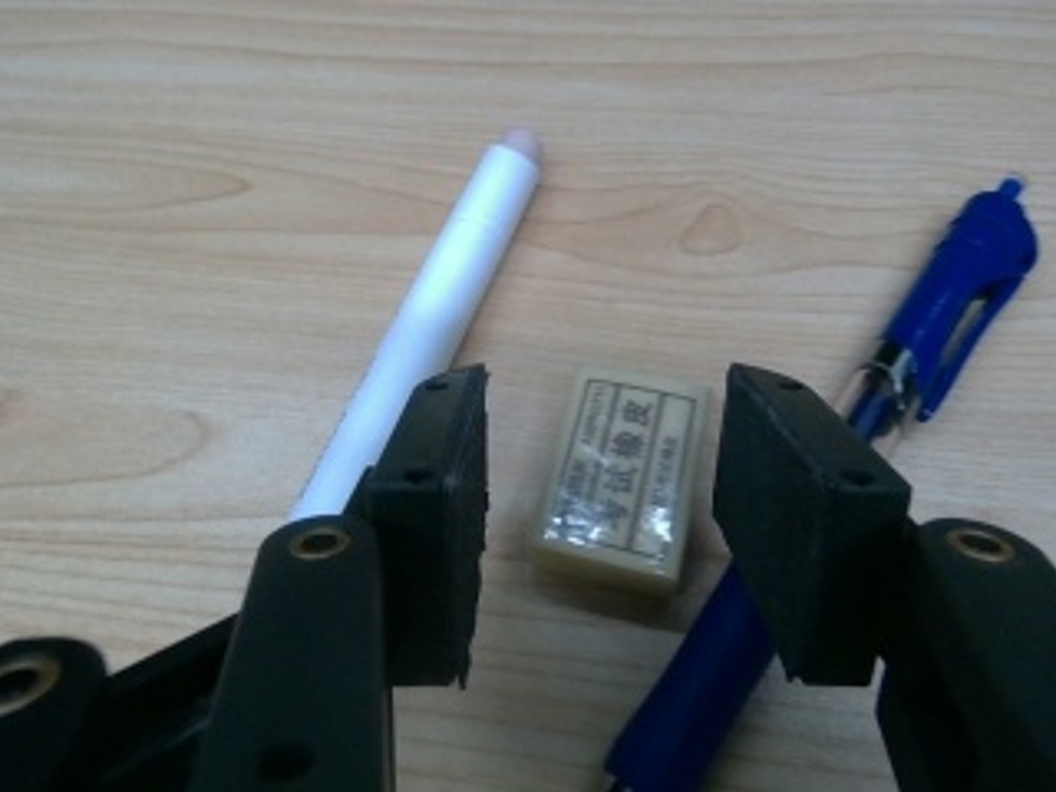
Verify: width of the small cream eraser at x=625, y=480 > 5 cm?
Nope
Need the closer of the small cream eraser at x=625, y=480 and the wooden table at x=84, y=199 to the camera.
The small cream eraser
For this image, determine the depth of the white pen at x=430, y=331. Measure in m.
About 0.13 m
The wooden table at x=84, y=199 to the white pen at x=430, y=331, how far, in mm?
About 102 mm
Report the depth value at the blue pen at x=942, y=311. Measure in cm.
About 12 cm
